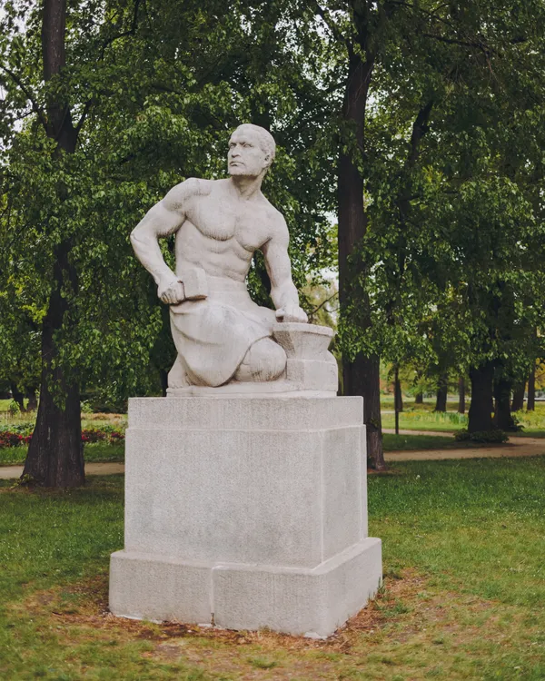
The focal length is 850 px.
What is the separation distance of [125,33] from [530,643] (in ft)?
41.0

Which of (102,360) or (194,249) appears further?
(102,360)

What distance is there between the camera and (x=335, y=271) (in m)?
21.5

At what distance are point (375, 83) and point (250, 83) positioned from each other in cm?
386

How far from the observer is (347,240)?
1540cm

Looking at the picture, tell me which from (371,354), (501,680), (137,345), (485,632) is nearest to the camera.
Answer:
(501,680)

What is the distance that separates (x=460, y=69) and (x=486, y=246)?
10.5ft

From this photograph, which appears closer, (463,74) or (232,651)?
(232,651)

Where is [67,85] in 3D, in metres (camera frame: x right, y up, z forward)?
(-3.06, 3.80, 12.75)

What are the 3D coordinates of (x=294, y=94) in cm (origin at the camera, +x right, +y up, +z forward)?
(38, 423, 1473)

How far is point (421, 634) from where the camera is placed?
5.84 meters

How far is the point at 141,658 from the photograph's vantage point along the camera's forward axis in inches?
205

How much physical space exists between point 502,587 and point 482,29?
37.5 ft

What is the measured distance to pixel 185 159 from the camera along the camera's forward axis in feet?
40.5

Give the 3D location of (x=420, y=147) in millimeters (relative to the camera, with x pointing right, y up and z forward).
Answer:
(2760, 3609, 15977)

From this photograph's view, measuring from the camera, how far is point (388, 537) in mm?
9391

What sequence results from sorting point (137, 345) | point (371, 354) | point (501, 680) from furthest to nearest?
point (371, 354) → point (137, 345) → point (501, 680)

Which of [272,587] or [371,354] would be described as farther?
[371,354]

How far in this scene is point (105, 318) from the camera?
39.9 feet

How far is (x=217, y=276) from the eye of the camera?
6.55 meters

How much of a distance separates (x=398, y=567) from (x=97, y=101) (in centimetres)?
870

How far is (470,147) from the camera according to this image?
1439cm

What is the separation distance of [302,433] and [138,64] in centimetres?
914
